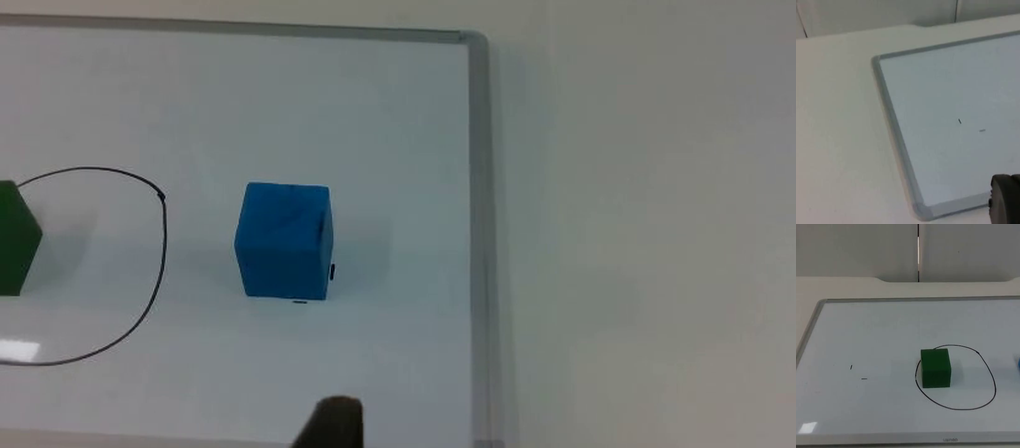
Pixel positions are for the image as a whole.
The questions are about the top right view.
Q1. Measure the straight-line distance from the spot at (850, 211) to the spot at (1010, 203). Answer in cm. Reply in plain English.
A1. The spot at (1010, 203) lies at a distance from the spot at (850, 211) of about 35.1 cm.

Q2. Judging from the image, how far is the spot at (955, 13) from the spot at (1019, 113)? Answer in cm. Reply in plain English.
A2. The vector from the spot at (955, 13) to the spot at (1019, 113) has a length of 37.6 cm.

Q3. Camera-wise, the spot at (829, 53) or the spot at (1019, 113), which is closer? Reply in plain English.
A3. Weighing the spot at (829, 53) against the spot at (1019, 113) for camera distance, the nearer is the spot at (1019, 113).

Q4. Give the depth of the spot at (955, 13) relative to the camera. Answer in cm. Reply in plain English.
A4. Judging by eye, the spot at (955, 13) is 78.2 cm from the camera.

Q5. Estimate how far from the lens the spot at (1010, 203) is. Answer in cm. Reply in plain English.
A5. The spot at (1010, 203) lies at roughly 9.3 cm from the camera.

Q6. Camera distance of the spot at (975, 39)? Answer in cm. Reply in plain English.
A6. In camera coordinates, the spot at (975, 39) has a depth of 69.5 cm.

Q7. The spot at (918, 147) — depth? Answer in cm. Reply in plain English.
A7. The camera sees the spot at (918, 147) at a depth of 48.0 cm.

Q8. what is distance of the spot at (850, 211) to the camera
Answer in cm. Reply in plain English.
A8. In this image, the depth of the spot at (850, 211) is roughly 40.5 cm.

